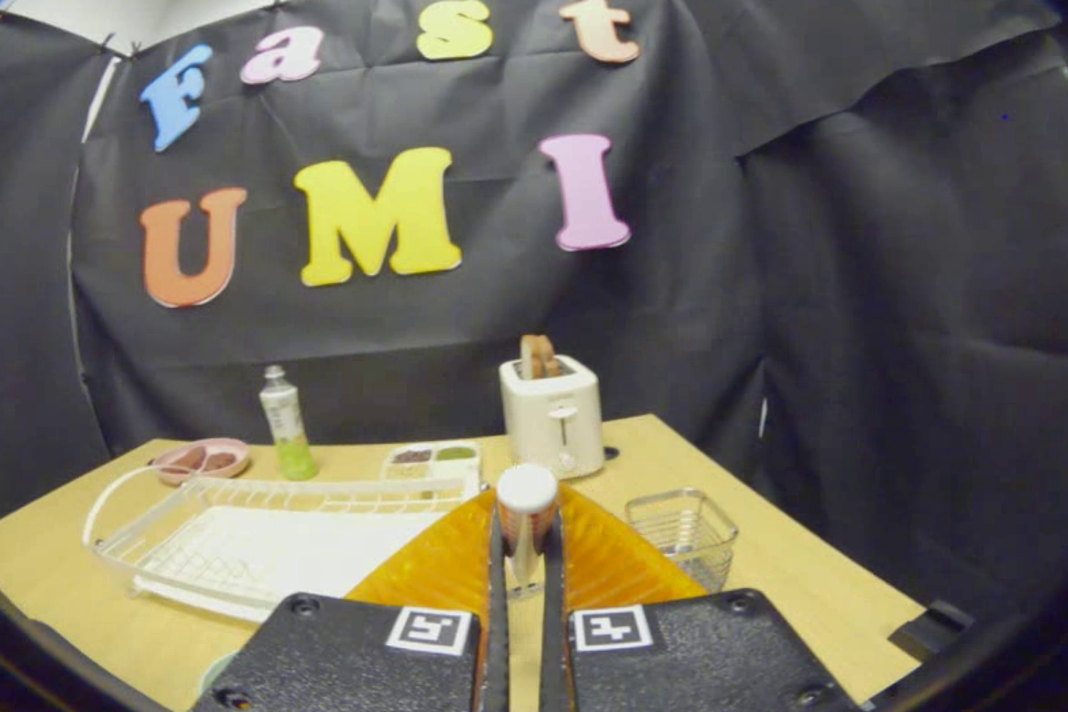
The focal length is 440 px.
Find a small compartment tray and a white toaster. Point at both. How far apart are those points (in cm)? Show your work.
Small compartment tray: pixel (434, 458), depth ≈ 67.7 cm
White toaster: pixel (551, 415), depth ≈ 57.2 cm
Gap across the image ≈ 21.8 cm
Depth gap = 67.7 - 57.2 = 10.5 cm
Total distance = sqrt(gap across the image^2 + depth gap^2) = sqrt(21.8^2 + 10.5^2) = 24.2 cm
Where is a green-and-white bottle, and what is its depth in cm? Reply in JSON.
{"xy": [283, 425], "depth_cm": 59.6}
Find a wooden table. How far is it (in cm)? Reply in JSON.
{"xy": [816, 592], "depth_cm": 23.3}
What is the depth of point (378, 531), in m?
0.425
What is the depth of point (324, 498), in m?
0.492
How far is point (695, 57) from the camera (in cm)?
96.2
